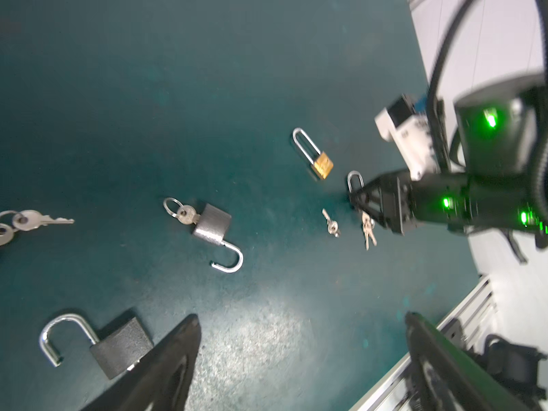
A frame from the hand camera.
Look at the brass padlock located at (323, 164). Is the key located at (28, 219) farther from the camera than that, or closer?
closer
From the camera's view, to reach the brass padlock located at (323, 164), which way must the grey padlock located at (117, 353) travel horizontally?
right
From the camera's point of view, does the grey padlock located at (117, 353) need to move closer or farther to get to the brass padlock located at (323, 164)?
farther
If the robot picked up the key, would it need to carry it left or right to reach the grey padlock located at (117, 353)?
right
Considering only up and down in the image, which one takes the gripper toward the grey padlock located at (117, 353)?
down
Which way in the image, up or down, should the robot move the grey padlock located at (117, 353) to put it at the brass padlock located at (323, 164)?
up
